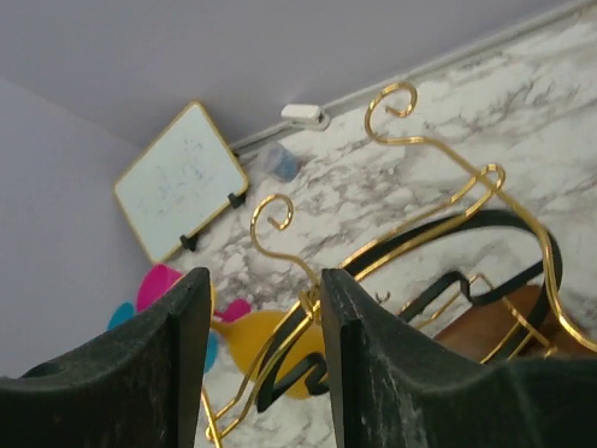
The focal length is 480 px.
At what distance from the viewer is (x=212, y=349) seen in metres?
0.80

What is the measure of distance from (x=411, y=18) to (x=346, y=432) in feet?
2.21

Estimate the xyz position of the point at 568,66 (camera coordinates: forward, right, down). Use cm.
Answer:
(55.8, 32.0, -18.6)

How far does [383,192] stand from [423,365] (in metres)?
0.62

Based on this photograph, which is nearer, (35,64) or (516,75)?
(516,75)

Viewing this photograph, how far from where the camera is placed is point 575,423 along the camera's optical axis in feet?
0.11

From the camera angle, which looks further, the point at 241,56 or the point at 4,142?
the point at 4,142

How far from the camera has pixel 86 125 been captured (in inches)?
40.12

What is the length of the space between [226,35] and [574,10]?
1.585ft

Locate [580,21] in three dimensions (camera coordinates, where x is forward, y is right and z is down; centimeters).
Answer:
(57.0, 34.2, -24.6)

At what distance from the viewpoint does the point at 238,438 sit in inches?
27.06

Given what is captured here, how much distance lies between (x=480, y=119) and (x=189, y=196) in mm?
564

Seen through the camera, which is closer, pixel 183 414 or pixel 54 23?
pixel 183 414

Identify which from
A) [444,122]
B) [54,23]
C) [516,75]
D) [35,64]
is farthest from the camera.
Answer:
[35,64]

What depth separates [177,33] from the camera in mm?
748

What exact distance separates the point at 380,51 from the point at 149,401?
733mm

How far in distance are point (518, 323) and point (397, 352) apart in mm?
420

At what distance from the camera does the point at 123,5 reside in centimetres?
70.5

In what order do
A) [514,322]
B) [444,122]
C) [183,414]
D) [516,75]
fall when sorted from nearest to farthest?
[183,414] → [514,322] → [516,75] → [444,122]

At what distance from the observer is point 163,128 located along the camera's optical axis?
3.347ft

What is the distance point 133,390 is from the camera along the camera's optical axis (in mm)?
68

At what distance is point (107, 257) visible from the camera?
1005 millimetres

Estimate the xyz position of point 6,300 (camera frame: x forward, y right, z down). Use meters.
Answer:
(0.849, -0.533, 0.139)
